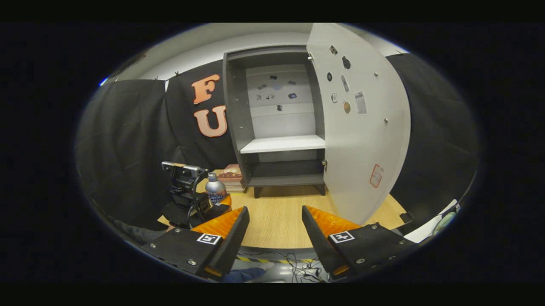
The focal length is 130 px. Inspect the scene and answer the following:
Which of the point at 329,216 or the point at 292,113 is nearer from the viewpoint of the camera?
the point at 329,216

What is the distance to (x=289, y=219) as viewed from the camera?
1.541 feet

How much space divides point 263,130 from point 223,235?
0.759 metres

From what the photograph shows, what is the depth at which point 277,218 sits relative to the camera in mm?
488

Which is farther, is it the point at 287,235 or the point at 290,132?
the point at 290,132

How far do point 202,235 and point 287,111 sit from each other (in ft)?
2.539

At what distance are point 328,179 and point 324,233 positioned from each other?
435 millimetres

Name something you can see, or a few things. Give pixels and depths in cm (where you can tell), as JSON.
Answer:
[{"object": "wooden table", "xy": [281, 221], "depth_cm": 47.2}, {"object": "bottle", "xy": [216, 190]}, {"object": "open door", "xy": [362, 128]}, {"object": "cabinet", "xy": [281, 144]}]

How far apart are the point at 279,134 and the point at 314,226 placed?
28.95 inches

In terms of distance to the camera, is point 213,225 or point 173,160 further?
point 173,160

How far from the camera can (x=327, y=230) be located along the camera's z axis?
0.086 meters

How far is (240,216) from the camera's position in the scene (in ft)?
0.389

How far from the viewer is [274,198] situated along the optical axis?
59.9 centimetres

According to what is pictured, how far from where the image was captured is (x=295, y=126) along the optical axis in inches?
29.39

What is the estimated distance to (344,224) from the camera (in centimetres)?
9.0

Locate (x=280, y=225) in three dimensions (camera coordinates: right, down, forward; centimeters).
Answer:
(3.0, 28.1, 45.1)

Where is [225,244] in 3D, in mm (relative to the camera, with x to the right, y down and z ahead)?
(-34, 66, 68)

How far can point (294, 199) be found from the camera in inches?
22.46
